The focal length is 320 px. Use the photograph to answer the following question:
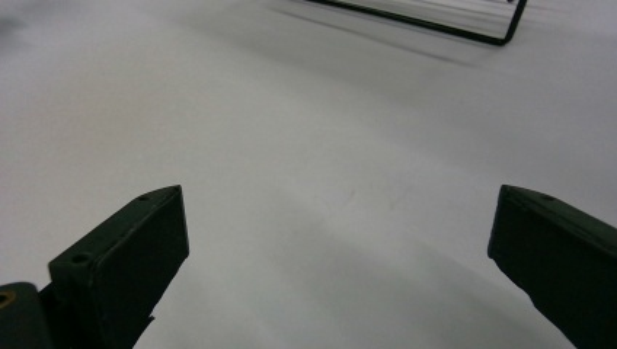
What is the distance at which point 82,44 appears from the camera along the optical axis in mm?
289

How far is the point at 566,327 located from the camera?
0.067 metres

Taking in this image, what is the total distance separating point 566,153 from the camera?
140 millimetres

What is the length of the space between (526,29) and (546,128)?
8.6cm

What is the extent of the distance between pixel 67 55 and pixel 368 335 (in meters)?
0.331

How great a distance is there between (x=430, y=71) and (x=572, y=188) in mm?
95

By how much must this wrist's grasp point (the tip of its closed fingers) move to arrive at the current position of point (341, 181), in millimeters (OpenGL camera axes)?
(7, 3, -38)

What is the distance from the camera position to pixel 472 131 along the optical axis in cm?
15.5

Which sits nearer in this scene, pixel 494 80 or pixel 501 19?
pixel 494 80

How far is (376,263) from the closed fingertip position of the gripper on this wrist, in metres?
0.036

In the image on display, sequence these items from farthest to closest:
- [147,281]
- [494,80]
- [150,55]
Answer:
[150,55], [494,80], [147,281]

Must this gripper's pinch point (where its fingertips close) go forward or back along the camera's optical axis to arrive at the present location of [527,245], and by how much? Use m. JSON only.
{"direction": "back", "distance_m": 0.037}

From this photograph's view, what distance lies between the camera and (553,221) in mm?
67

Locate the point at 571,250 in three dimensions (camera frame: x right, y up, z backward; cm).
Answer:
(5.4, -1.6, -6.4)

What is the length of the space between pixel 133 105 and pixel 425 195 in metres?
0.197

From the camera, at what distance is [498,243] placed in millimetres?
85

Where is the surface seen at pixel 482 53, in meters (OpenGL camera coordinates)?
(0.105, 0.073, -0.190)

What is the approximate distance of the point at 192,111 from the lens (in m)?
0.202

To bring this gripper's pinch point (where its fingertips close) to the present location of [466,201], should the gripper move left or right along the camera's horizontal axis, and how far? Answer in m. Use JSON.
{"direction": "right", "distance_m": 0.058}

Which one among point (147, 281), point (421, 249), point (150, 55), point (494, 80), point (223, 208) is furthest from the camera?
point (150, 55)

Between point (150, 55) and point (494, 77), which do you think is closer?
point (494, 77)

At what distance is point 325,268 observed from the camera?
0.126 metres

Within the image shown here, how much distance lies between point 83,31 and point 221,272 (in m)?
0.311

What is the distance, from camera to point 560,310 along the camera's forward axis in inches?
2.67

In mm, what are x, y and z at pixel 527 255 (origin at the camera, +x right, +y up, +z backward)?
(52, -19, -75)

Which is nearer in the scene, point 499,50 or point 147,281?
point 147,281

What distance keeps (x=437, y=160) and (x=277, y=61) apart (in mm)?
130
